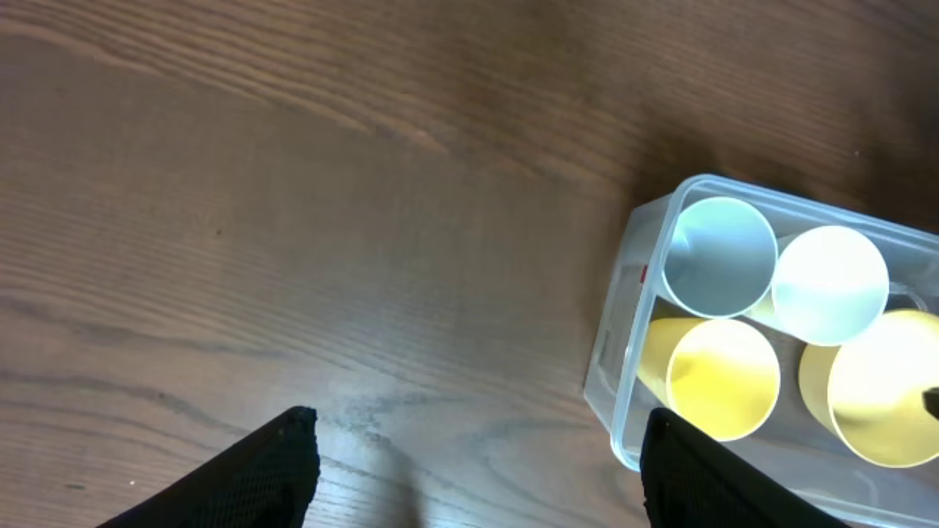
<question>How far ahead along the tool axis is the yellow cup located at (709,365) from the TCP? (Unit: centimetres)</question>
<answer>19.3 cm</answer>
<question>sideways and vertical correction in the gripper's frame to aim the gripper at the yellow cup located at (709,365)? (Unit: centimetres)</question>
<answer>Right by 16.3 cm, down by 13.5 cm</answer>
